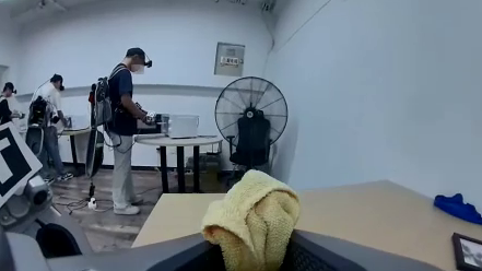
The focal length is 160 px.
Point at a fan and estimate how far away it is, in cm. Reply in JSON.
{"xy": [250, 97], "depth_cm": 187.1}
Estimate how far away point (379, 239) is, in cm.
30.6
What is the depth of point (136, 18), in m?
1.847
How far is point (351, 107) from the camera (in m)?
1.013
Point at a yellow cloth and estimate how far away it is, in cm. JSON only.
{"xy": [253, 222], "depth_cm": 7.6}
